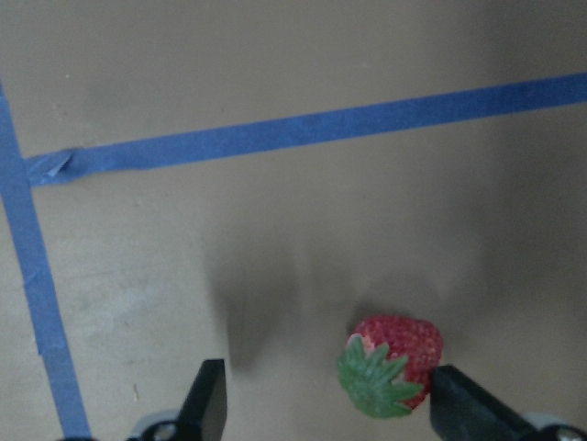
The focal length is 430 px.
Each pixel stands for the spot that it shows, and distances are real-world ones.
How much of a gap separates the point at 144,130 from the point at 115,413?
0.11 meters

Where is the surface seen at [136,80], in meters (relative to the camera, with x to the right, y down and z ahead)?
(-0.052, -0.047, 0.140)

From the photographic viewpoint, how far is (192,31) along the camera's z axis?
5.45 inches

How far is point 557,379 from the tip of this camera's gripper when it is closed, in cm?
9.3

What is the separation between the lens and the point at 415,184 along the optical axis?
0.15 metres

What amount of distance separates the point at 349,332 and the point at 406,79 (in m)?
0.09

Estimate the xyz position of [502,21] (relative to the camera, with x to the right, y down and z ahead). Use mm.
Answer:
(70, -68, 144)

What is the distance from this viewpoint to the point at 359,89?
0.14 meters

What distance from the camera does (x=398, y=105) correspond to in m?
0.15

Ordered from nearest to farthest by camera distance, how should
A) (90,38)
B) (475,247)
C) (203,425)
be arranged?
(203,425)
(90,38)
(475,247)

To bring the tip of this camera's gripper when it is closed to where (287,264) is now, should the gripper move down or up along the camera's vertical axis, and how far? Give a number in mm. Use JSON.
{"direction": "up", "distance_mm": 43}

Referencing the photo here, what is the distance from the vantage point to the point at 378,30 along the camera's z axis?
14.2 centimetres

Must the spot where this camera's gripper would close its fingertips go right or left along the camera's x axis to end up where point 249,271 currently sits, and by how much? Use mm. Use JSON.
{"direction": "left", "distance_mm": 28}

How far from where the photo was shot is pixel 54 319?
6.00 inches

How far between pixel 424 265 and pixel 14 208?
0.15m

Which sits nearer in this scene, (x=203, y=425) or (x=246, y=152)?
(x=203, y=425)

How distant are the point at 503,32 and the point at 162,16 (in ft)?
0.37

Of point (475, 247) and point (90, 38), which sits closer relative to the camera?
point (90, 38)

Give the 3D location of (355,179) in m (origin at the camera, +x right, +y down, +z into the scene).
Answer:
(0.021, -0.015, 0.150)

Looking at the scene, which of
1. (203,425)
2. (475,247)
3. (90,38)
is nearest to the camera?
(203,425)

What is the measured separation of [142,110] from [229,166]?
1.34 inches

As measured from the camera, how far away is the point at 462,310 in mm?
161

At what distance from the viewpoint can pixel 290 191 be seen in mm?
150

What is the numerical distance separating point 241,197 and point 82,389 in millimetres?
93

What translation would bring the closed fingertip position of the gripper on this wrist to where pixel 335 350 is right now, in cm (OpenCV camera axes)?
(0.3, -0.9, 0.1)

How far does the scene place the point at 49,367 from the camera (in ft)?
0.51
